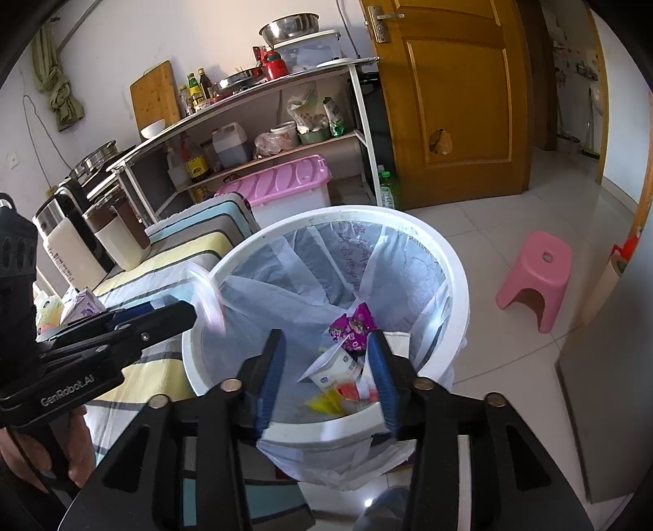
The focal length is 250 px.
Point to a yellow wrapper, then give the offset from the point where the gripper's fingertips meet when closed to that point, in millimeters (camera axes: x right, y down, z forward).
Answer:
(325, 402), offset (-1, 95, 105)

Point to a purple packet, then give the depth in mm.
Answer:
(353, 323), 296 mm

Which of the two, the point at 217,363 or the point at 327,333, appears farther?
the point at 327,333

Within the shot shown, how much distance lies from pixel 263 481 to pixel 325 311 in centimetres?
25.2

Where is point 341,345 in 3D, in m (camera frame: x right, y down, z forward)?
(0.019, 0.081, 0.279)

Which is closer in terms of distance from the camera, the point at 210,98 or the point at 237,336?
the point at 237,336

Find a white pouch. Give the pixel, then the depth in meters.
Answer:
(333, 368), 0.255 meters

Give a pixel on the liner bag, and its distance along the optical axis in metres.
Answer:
(408, 278), 0.255 metres

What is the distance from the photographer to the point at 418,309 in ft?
0.768

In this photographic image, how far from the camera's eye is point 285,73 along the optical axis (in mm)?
676

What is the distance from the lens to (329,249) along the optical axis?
0.309 meters

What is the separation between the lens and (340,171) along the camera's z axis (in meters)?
1.307

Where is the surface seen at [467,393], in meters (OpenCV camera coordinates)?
(0.373, 0.311, 0.526)

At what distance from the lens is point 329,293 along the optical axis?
1.138 feet

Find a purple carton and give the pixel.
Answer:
[84,309]

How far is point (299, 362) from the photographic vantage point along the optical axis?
0.969ft

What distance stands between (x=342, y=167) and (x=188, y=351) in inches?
51.35

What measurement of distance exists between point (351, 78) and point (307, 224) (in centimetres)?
73.3

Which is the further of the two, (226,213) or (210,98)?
(210,98)

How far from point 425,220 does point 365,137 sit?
0.479 m

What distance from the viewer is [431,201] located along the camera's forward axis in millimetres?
1119

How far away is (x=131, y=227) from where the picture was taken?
297mm
